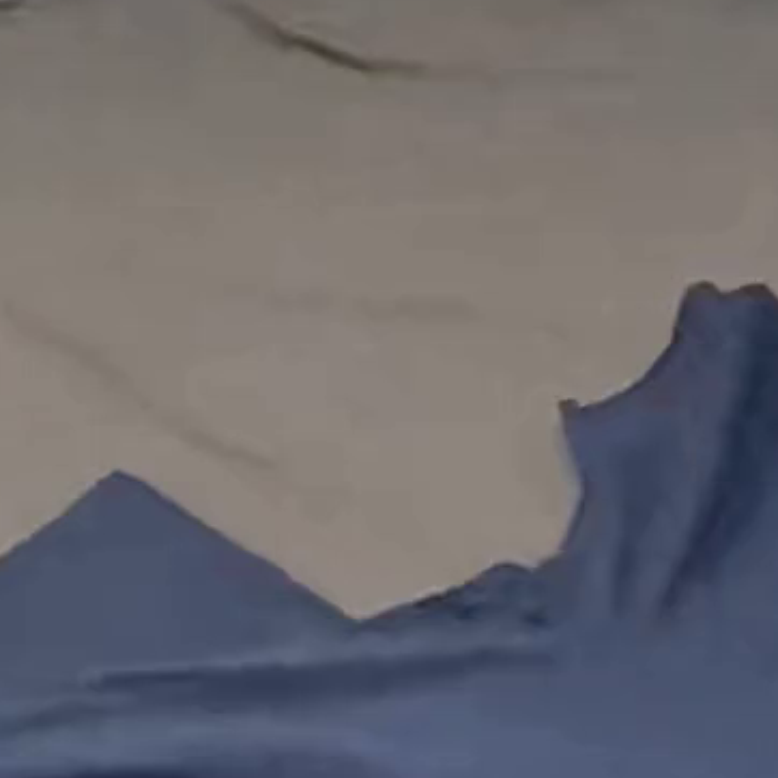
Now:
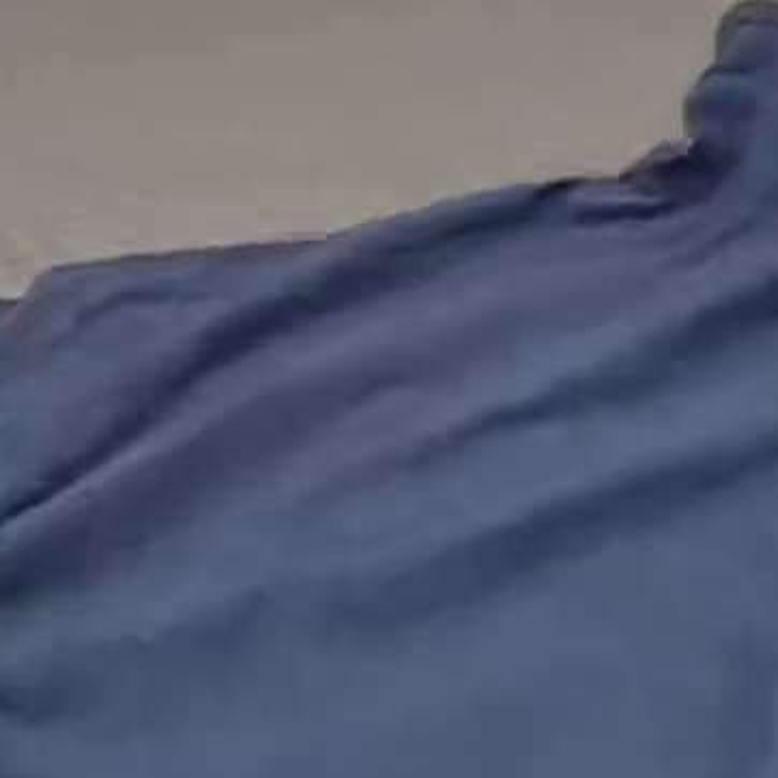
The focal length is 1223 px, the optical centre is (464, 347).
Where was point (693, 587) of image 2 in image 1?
[652, 709]
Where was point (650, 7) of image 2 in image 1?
[662, 210]
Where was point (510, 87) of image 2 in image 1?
[533, 267]
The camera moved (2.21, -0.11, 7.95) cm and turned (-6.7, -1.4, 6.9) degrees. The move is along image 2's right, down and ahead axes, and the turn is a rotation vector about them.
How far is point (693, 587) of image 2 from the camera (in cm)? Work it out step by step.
In image 1: (652, 709)
Lens distortion: too large to triangulate
Depth: about 34.9 cm
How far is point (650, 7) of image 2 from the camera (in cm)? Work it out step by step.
In image 1: (662, 210)
Lens distortion: too large to triangulate
Depth: about 62.9 cm
